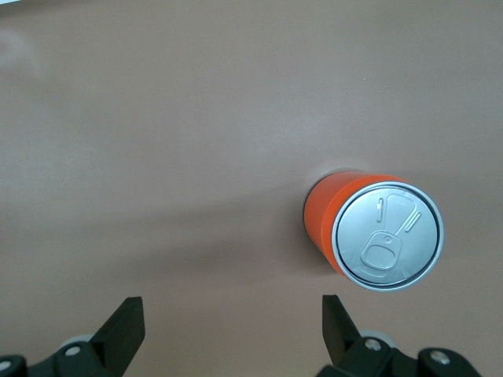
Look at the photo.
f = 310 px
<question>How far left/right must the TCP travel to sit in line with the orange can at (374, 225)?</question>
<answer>Right 19 centimetres.</answer>
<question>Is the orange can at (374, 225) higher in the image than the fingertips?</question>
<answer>Yes.</answer>
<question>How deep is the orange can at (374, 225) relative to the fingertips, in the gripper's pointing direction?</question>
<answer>28 centimetres.</answer>
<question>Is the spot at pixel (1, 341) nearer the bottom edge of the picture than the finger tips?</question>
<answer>Yes.</answer>
